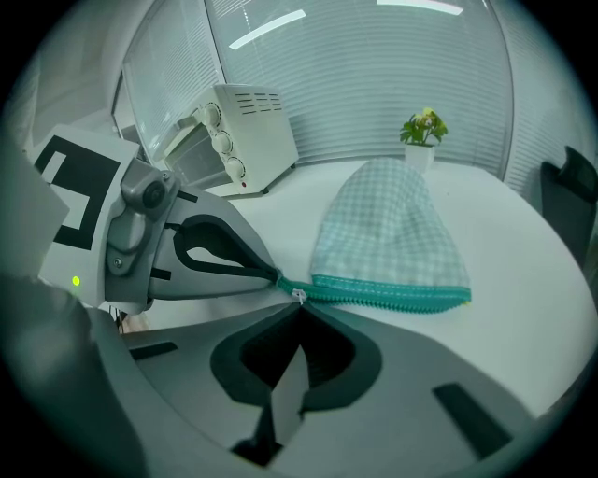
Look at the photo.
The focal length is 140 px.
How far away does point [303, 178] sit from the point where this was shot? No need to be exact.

376 millimeters

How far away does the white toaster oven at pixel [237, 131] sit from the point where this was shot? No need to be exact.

231 millimeters

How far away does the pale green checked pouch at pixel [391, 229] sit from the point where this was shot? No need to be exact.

134 millimeters

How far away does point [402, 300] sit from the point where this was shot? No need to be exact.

82 millimeters

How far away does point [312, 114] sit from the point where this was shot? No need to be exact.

382 millimeters

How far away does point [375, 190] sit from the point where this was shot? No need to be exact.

153 millimeters

